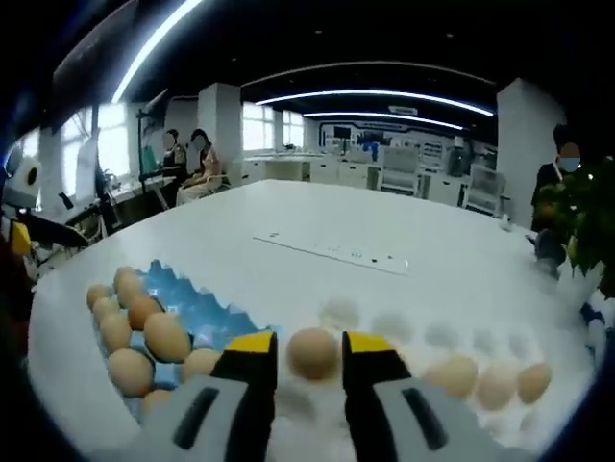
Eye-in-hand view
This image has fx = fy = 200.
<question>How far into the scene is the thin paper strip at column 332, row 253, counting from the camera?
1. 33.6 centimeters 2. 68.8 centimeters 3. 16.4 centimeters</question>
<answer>1. 33.6 centimeters</answer>
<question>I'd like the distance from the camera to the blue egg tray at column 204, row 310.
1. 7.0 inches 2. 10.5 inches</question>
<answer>1. 7.0 inches</answer>
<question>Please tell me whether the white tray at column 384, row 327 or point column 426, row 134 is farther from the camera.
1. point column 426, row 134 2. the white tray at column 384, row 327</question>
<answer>1. point column 426, row 134</answer>
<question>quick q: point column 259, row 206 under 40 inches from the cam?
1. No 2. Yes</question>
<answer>2. Yes</answer>
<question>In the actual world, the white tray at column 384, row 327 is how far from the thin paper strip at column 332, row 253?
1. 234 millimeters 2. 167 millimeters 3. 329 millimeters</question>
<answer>2. 167 millimeters</answer>
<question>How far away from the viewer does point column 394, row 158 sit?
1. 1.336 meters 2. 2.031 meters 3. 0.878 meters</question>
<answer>2. 2.031 meters</answer>
